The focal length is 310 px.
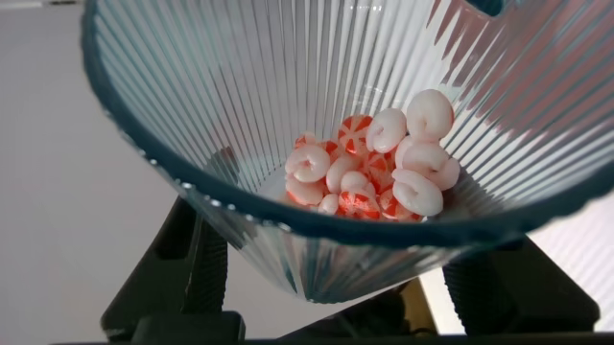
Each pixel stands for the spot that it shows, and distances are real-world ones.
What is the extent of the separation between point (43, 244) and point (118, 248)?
3.21 inches

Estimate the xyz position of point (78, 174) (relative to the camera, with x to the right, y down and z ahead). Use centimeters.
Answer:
(-26.4, 0.4, 36.3)

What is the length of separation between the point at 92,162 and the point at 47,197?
0.061 m

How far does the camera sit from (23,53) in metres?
0.414

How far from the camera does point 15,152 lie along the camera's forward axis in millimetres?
370

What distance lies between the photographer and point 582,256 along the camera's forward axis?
0.188 meters

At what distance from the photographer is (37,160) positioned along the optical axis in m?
0.366

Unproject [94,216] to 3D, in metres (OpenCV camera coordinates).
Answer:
(-0.236, 0.051, 0.351)

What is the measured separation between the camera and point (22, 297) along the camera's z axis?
322 mm

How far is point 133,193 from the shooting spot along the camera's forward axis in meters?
0.362

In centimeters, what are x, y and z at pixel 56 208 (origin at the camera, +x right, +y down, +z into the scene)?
(-28.0, 4.2, 35.1)

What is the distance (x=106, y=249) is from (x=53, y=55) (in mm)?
286

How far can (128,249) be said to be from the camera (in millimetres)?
342

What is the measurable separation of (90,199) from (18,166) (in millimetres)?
101

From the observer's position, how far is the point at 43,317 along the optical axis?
0.318m

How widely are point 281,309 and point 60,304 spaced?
9.16 inches

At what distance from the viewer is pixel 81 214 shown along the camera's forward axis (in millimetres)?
350

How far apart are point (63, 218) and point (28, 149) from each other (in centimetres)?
10.1
